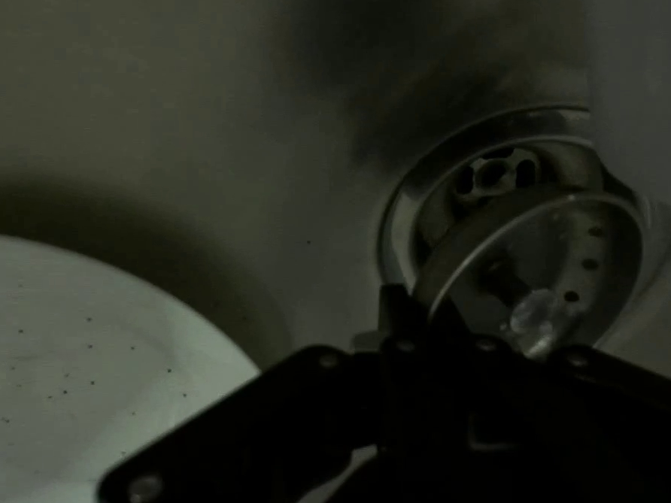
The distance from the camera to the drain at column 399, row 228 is 0.213 metres.
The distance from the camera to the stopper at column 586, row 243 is 0.184 metres.
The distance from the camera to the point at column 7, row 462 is 0.276 metres.
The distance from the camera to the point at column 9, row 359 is 0.243 metres.
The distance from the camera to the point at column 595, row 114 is 0.150 metres.
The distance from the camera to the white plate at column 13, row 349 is 0.240 metres.
